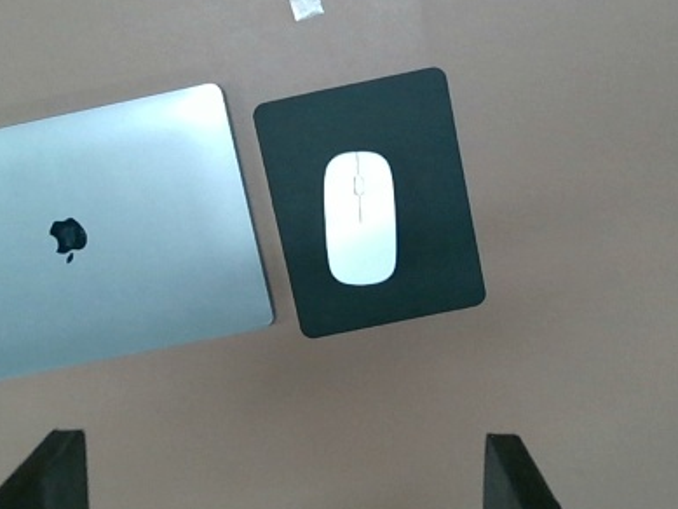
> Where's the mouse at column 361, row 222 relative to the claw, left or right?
Relative to the end effector, the mouse at column 361, row 222 falls on the right.
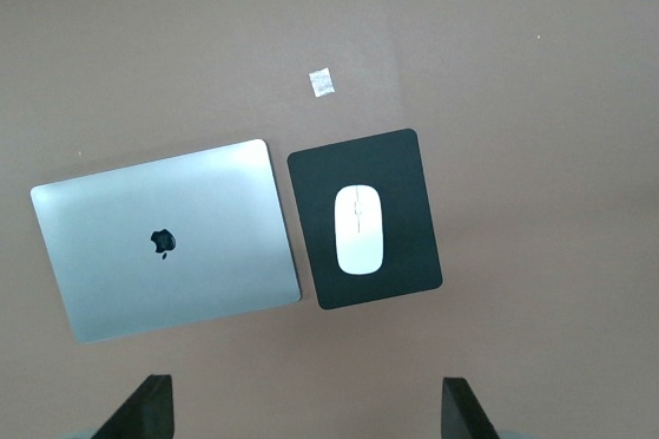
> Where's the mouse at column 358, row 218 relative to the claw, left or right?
Relative to the end effector, the mouse at column 358, row 218 falls on the right.
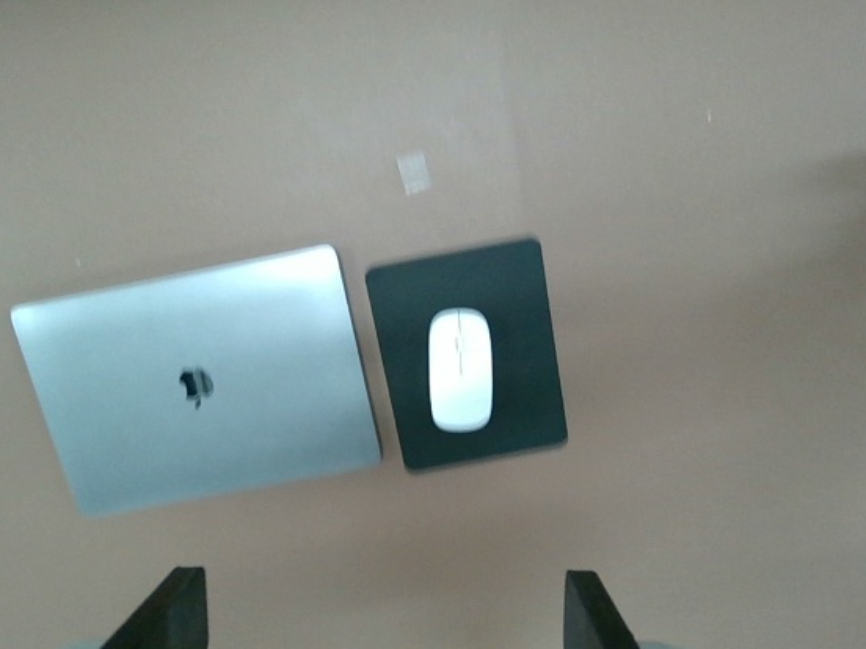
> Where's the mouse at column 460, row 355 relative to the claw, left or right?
Relative to the end effector, the mouse at column 460, row 355 falls on the right.
